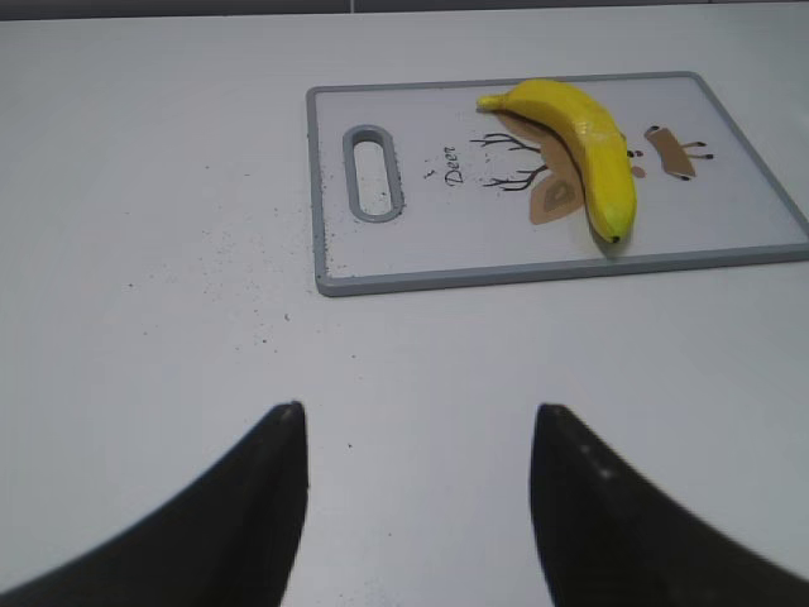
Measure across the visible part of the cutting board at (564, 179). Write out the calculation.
Actual size ≈ 35.6 cm
Endpoints: (312, 192), (768, 170)
Size in pixels = √((768 − 312)² + (192 − 170)²) = 457 px
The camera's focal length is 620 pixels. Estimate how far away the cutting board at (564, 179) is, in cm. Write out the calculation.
Distance = focal length × actual size ÷ size in pixels = 620 × 35.6 ÷ 457 = 48.3 cm
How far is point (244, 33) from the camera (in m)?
0.619
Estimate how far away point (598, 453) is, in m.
0.097
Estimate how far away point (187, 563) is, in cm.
6.8
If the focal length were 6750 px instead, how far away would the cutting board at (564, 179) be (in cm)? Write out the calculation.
Distance = focal length × actual size ÷ size in pixels = 6750 × 35.6 ÷ 457 = 525.8 cm
